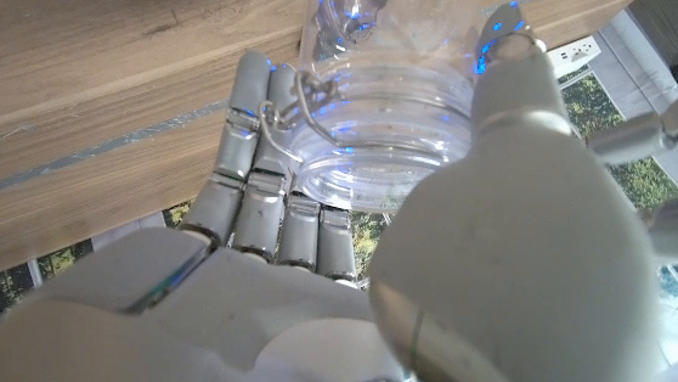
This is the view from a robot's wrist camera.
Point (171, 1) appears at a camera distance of 235 mm.
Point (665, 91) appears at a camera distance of 654 mm.
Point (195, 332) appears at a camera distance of 53 mm.
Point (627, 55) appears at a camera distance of 678 mm.
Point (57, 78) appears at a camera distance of 254 mm.
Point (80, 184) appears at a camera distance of 400 mm.
